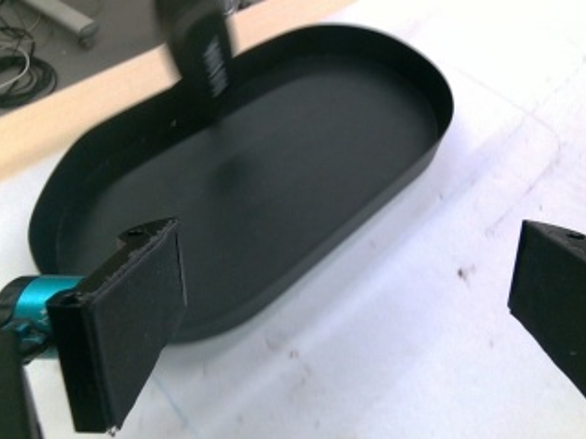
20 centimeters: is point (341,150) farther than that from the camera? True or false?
True.

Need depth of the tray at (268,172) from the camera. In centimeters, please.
Roughly 27.5 centimeters from the viewpoint.

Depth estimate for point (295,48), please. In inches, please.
It's roughly 12.9 inches from the lens.

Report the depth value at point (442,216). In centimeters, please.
The depth is 26.4 centimeters.

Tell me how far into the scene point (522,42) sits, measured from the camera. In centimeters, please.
I'd say 37.4 centimeters.

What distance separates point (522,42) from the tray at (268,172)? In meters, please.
Approximately 0.295 meters.

